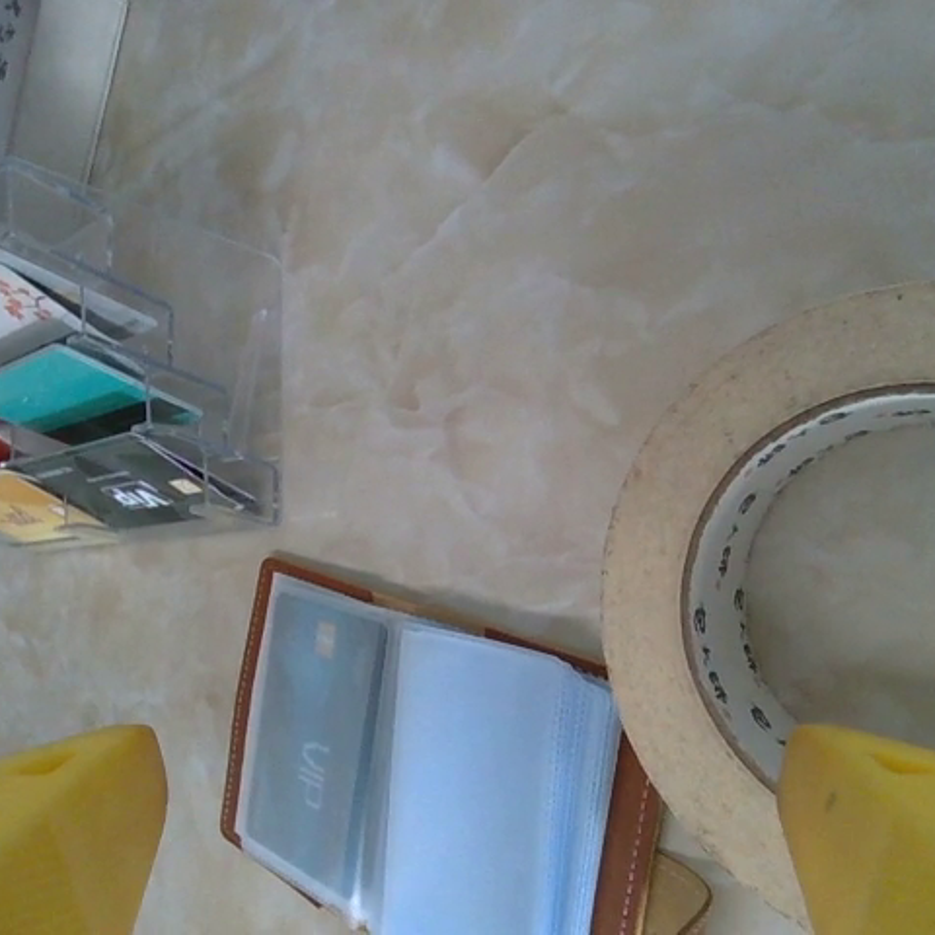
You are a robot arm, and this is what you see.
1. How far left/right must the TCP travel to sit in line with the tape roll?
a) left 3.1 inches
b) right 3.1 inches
b
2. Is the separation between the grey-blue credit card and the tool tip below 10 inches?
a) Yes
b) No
a
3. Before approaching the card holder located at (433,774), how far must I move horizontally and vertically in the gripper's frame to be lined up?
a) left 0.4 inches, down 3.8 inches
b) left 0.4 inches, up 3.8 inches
a
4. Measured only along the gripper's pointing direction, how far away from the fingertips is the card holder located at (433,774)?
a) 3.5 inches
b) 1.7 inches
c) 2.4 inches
a
